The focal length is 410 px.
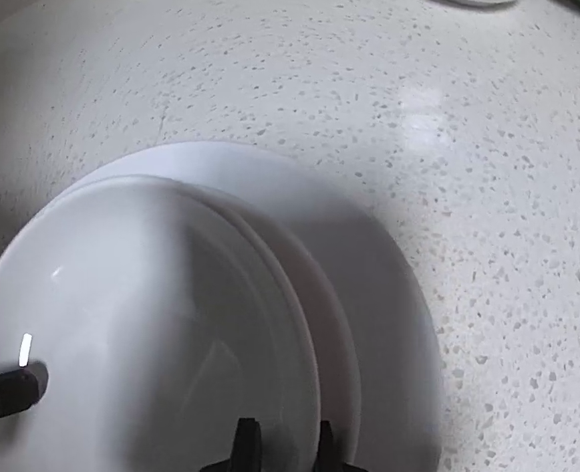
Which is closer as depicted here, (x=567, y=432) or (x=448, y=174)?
(x=567, y=432)

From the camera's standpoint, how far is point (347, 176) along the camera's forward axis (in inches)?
7.01

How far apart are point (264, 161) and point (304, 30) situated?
121 millimetres

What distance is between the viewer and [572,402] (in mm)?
122

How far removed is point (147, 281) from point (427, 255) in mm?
108

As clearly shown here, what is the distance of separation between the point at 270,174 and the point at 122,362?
95 mm

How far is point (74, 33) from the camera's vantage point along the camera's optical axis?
0.297 meters

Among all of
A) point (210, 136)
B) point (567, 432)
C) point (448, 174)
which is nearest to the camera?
point (567, 432)

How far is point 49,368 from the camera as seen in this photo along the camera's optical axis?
0.454 feet

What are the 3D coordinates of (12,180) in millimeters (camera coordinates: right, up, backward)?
(-182, 48, -228)

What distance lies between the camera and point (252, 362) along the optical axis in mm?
131

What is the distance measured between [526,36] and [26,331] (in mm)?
316

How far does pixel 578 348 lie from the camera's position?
130 mm

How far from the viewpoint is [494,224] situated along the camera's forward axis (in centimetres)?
15.9

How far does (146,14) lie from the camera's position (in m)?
0.281

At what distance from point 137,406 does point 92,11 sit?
1.159 feet

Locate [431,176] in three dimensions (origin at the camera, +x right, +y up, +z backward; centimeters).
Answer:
(6.2, 2.8, -17.3)

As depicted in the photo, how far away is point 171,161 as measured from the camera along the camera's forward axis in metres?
0.168

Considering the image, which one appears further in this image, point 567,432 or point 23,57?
point 23,57

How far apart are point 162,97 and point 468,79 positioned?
17.0 centimetres

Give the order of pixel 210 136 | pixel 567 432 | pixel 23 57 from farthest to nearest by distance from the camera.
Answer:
pixel 23 57 > pixel 210 136 > pixel 567 432

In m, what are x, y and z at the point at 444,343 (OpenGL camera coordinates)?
(0.057, -0.038, -0.140)

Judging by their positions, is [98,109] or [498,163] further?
[98,109]
